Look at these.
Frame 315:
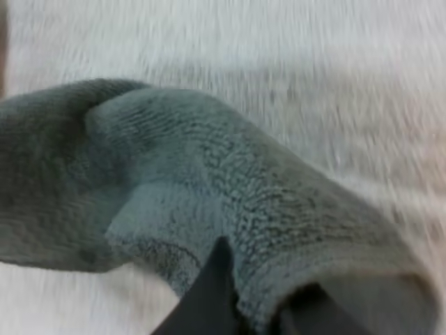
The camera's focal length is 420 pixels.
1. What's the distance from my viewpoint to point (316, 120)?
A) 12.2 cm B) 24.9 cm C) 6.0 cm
B
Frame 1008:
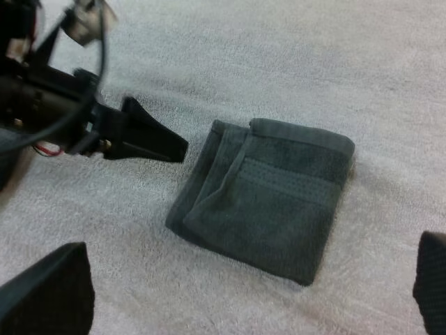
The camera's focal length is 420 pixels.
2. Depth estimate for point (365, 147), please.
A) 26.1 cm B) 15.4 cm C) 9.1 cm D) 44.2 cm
D
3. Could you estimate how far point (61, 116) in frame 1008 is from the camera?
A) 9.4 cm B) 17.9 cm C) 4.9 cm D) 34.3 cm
D
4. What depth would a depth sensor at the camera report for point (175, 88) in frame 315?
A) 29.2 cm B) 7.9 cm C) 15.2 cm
A
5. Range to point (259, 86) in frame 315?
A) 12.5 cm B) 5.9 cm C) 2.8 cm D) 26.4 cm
D
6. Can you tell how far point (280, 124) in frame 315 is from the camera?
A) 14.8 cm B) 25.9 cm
B
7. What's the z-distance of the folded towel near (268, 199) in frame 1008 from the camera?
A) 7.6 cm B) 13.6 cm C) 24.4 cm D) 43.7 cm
D
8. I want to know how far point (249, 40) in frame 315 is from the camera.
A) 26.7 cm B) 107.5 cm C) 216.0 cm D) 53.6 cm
A
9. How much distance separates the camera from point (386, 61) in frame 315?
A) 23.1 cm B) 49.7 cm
A
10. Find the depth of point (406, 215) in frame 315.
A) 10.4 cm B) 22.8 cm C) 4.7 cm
B
